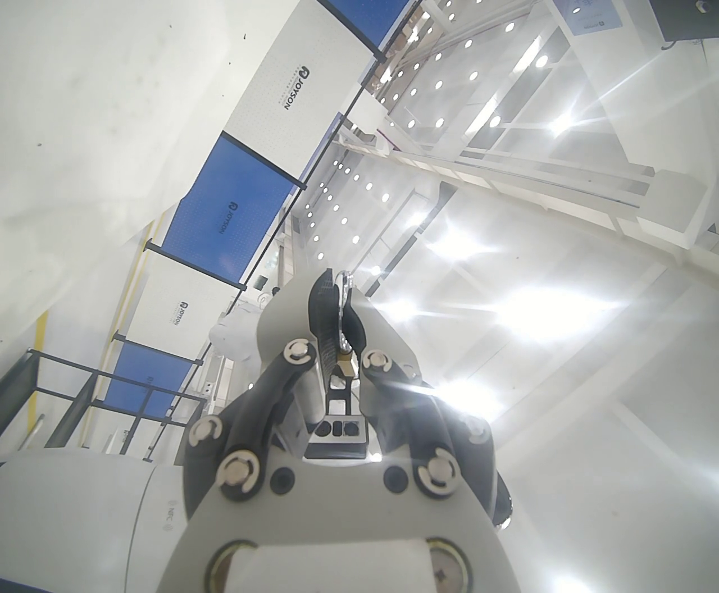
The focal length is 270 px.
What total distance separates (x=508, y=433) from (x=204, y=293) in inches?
210.36

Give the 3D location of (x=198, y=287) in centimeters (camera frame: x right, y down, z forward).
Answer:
(-205.3, -12.2, 361.0)

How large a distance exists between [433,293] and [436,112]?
4.928m

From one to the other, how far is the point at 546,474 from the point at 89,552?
563.4 centimetres

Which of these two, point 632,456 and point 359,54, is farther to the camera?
point 632,456

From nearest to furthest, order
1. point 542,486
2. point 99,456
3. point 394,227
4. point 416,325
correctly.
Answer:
point 99,456 < point 542,486 < point 416,325 < point 394,227

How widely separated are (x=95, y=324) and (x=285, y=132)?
2.874 m

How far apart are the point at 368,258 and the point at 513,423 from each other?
5.083 m

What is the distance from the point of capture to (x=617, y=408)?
3.604 metres

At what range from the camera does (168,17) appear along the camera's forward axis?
0.507 ft

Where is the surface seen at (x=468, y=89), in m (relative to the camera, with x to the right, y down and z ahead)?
(2.929, -5.064, 6.297)

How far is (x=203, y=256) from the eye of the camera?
3.363 meters

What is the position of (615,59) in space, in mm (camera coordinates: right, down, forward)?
(2687, -2389, 2324)

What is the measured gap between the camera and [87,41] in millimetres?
108

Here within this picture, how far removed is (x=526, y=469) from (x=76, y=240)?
5.816 metres

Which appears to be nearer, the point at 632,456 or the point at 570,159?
the point at 632,456

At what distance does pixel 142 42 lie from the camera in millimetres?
147

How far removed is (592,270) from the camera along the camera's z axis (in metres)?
4.009

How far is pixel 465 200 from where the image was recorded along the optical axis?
589.8 centimetres

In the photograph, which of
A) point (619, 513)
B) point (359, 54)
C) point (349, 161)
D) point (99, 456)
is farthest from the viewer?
point (349, 161)

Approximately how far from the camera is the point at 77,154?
0.153m

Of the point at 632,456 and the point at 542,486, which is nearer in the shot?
the point at 632,456

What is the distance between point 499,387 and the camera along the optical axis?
4628 millimetres
